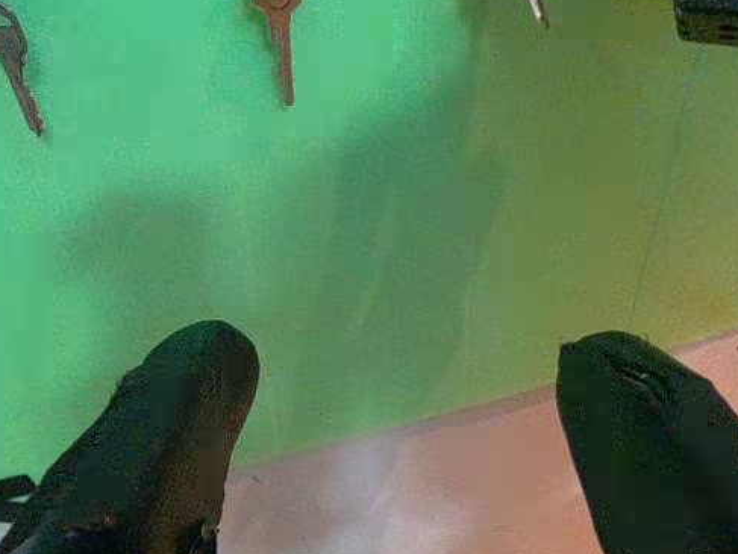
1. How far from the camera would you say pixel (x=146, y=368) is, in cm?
8.3 cm
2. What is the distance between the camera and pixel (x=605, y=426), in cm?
8.6 cm
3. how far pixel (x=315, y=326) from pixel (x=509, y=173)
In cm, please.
12.0 cm
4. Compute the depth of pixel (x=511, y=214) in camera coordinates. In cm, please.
31.4 cm
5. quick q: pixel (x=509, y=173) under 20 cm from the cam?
No
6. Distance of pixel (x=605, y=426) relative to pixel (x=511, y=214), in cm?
23.7 cm
